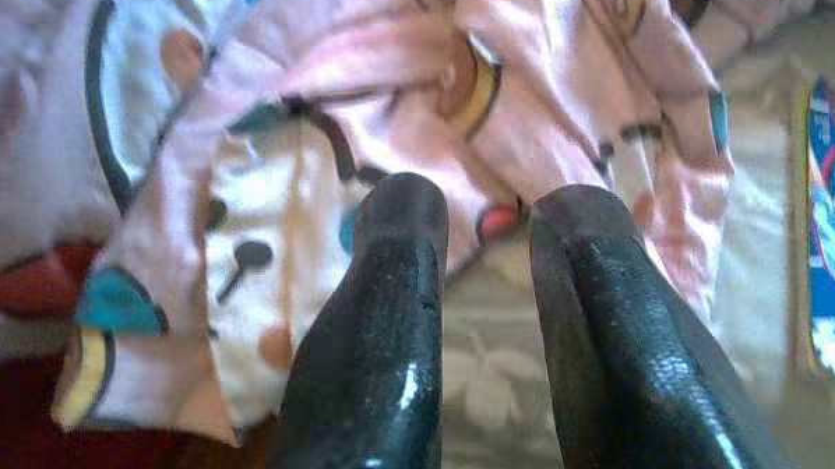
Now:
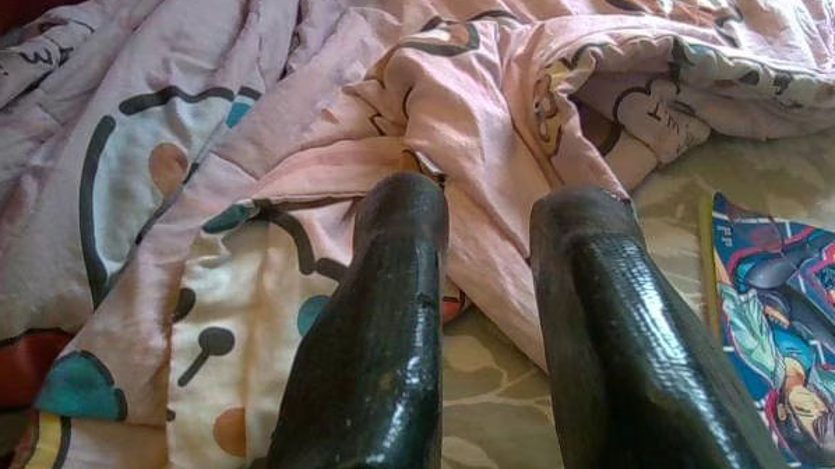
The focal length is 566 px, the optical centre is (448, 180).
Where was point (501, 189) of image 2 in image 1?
[569, 79]
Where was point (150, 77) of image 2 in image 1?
out of view
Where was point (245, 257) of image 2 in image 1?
[276, 161]
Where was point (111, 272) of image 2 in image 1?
[133, 180]
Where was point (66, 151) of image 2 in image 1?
[64, 42]
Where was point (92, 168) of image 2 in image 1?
[96, 61]
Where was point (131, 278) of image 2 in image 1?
[157, 188]
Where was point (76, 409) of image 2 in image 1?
[116, 326]
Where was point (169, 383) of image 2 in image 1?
[208, 300]
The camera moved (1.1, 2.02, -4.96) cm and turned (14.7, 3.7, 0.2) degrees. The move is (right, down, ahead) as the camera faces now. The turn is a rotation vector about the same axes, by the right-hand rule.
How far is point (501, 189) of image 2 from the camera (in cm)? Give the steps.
Match in image 1: (569, 79)
Lens distortion: small
With the camera's turn undone = (569, 79) rotated by (-14.7, -3.7, -0.2) degrees = (530, 225)
Disparity in y = 225 - 189 = 36 px
Pixels from centre = 225 - 180 = 45 px
Depth = (focal length × move down - pixels from centre × move ahead) / disparity = (566 × 2.02 - 45 × (-4.96)) / 36 = (1143.32 - (-223.2)) / 36 = 1366.52 / 36 = 38.0 cm
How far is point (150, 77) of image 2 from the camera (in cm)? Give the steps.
Match in image 1: out of view, so can't triangulate
Estimated depth ≈ 37.9 cm
